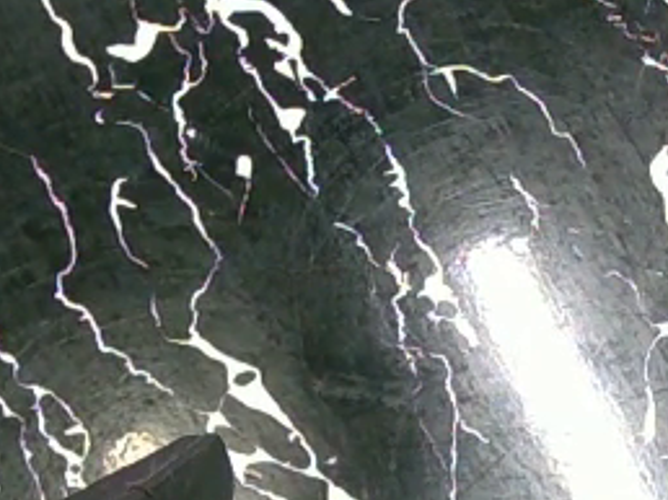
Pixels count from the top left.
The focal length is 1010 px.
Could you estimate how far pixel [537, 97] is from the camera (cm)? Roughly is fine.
33 centimeters.

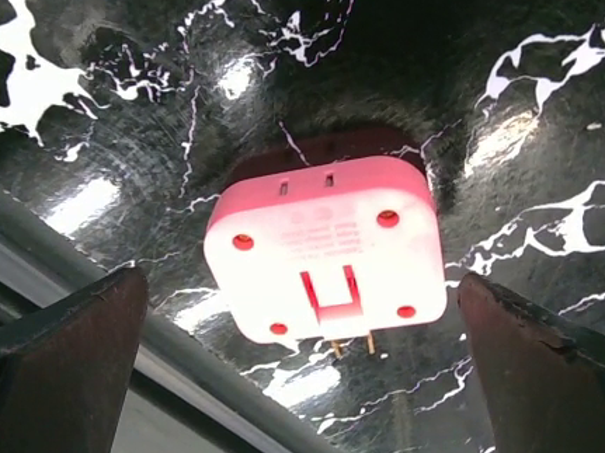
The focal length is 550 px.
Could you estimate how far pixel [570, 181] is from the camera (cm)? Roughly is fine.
15 centimeters.

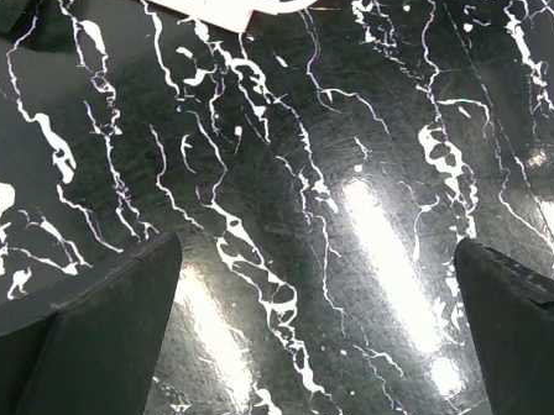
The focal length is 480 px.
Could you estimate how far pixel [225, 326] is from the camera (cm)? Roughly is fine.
35 centimeters.

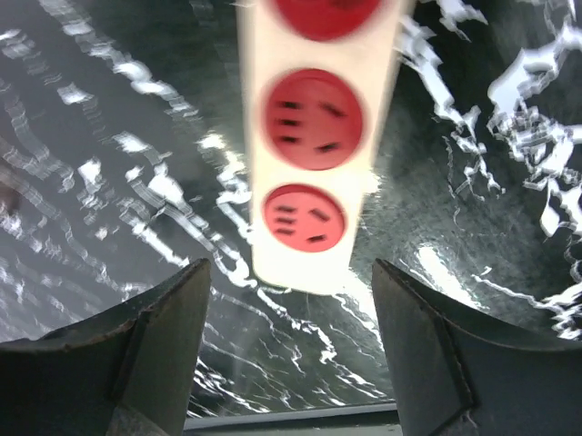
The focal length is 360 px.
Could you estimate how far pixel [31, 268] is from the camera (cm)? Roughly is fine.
30 centimeters.

